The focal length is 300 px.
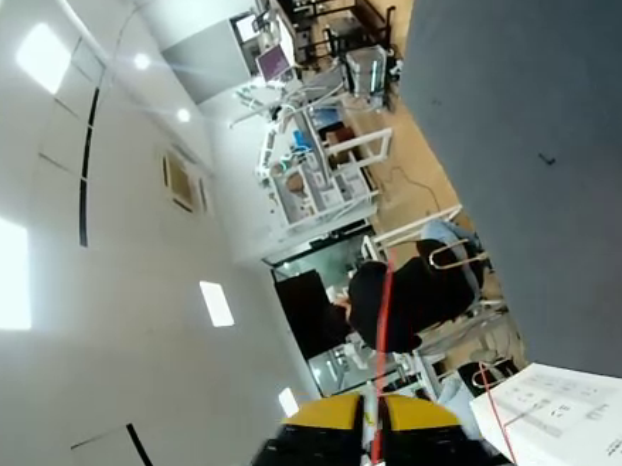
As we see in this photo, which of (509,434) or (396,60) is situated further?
(396,60)

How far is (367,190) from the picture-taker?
4.504 metres

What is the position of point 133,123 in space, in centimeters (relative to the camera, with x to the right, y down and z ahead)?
(-213.9, -130.3, 291.0)

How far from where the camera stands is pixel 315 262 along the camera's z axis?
615.2 centimetres

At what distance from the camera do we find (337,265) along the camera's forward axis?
20.158 ft

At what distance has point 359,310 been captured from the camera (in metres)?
1.410

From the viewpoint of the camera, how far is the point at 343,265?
20.153ft

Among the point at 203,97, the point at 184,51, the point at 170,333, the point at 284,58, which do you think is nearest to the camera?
the point at 284,58

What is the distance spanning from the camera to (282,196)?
15.774ft

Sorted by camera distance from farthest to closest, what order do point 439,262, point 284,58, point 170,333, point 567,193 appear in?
point 170,333, point 284,58, point 439,262, point 567,193

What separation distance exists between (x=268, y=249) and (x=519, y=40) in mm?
4858

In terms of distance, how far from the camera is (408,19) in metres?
1.544

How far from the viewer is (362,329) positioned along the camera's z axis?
140.7 cm

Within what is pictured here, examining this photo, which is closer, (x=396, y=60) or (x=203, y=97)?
(x=396, y=60)

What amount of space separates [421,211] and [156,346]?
2792mm

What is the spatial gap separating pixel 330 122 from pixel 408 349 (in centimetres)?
450.6

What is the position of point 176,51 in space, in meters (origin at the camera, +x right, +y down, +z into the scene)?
(-2.514, -3.164, 4.153)

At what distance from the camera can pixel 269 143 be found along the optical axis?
250.8 cm

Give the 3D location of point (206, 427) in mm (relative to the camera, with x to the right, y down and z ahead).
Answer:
(-1047, 1674, 2172)

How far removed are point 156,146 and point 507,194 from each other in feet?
13.093

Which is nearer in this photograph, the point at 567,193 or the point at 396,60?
the point at 567,193

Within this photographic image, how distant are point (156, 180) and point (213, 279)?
150.3 cm

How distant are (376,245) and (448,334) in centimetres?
75.3
